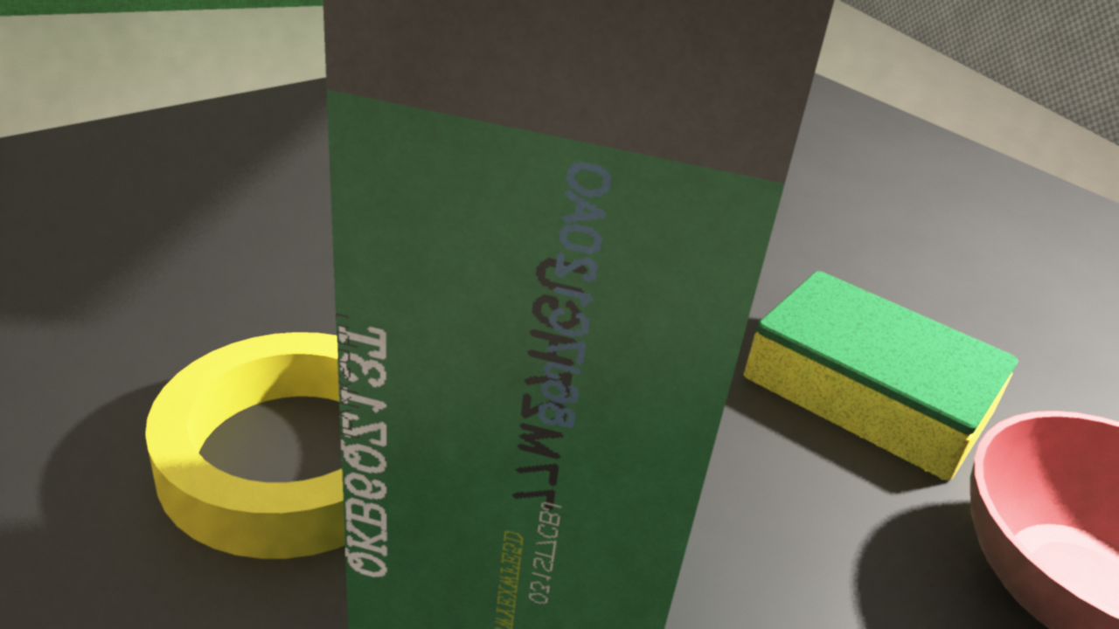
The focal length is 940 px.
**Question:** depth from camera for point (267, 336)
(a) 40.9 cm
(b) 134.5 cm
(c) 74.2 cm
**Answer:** (a) 40.9 cm

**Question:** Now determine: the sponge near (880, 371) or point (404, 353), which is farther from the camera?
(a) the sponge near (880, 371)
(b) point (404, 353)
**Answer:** (a) the sponge near (880, 371)

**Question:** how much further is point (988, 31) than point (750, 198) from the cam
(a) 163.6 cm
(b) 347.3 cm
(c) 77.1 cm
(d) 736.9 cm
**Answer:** (b) 347.3 cm

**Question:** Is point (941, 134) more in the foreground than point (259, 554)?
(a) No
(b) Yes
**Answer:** (a) No

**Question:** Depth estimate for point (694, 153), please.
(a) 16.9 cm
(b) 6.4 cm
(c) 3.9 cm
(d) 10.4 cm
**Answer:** (d) 10.4 cm

